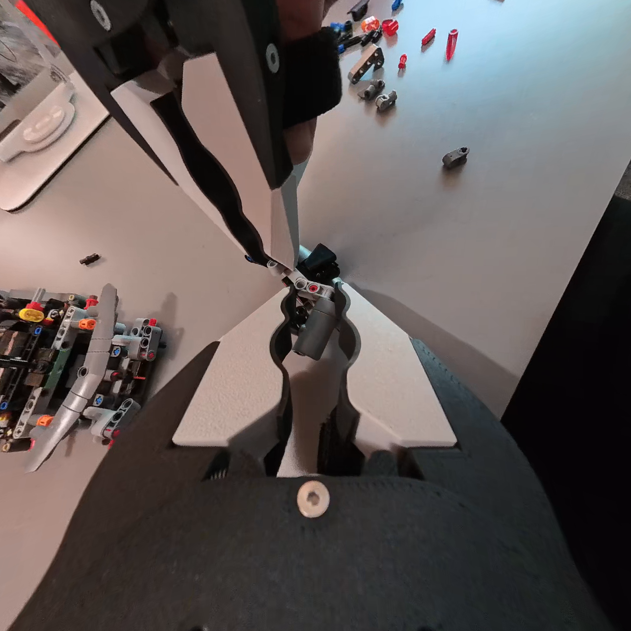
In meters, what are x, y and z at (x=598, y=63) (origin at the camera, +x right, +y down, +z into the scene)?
(0.193, -0.171, 0.180)

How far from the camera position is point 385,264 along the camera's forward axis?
0.562 ft

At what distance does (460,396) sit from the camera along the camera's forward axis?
0.073 m

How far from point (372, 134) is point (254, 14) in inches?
6.82

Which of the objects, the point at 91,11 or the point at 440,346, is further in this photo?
the point at 440,346

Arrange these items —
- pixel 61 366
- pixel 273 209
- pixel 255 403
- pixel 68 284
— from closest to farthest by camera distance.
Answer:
pixel 255 403
pixel 273 209
pixel 61 366
pixel 68 284

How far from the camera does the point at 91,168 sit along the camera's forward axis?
0.975 feet

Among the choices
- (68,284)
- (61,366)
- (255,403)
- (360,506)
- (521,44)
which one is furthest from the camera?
(68,284)

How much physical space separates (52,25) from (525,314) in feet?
0.750

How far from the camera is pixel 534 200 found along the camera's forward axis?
0.527 feet

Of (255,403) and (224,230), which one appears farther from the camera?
(224,230)

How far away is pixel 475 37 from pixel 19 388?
1.389 feet

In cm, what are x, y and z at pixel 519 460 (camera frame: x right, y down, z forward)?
(4.5, 3.2, 5.9)

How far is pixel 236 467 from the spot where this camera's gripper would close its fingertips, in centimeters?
10.7

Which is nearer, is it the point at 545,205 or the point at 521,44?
the point at 545,205

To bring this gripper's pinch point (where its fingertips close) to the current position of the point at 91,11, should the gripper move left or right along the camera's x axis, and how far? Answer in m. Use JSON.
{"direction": "left", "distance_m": 0.065}

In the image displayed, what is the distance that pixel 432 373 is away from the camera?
0.265 feet

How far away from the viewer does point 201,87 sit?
0.083 m

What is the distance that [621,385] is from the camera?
12.0 centimetres

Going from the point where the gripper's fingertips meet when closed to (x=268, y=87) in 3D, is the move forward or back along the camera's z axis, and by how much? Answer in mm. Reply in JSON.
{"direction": "back", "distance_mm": 76}

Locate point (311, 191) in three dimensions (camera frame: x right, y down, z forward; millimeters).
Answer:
(-3, -97, 207)

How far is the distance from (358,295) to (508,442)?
74 mm

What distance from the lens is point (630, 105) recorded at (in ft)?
0.540

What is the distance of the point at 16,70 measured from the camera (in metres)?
2.649

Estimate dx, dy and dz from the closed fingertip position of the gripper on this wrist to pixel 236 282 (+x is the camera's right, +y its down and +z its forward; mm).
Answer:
(-59, -9, 45)

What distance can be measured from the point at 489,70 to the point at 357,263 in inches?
7.35

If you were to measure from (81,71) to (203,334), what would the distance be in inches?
5.45
